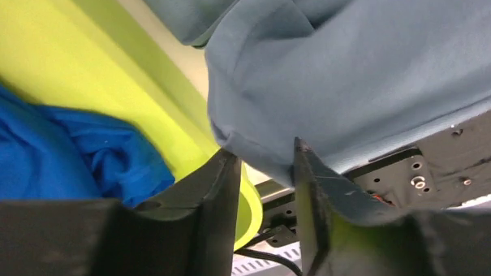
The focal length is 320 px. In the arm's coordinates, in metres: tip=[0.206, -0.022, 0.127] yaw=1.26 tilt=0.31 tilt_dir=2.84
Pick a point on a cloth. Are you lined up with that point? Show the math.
Cloth: pixel (60, 153)
Where the gripper would land: (265, 147)
Gap right in the image ~ -0.172 m
Gap up in the image ~ -0.073 m
Image right, in the arm's axes = (cos(yaw), sin(yaw)) = (cos(1.26), sin(1.26)) = (0.306, 0.952)
Image up, in the arm's axes = (-sin(yaw), cos(yaw)) = (-0.952, 0.306)
Move = gap right * image right + gap up * image up = -0.172 * (0.306, 0.952) + (-0.073) * (-0.952, 0.306) = (0.017, -0.186) m
New position = tip + move = (0.206, -0.022) + (0.017, -0.186) = (0.223, -0.208) m
Distance to move = sqrt(0.017**2 + (-0.186)**2) = 0.187 m
Lined up (within 0.02 m)? 0.187 >= 0.02, so no
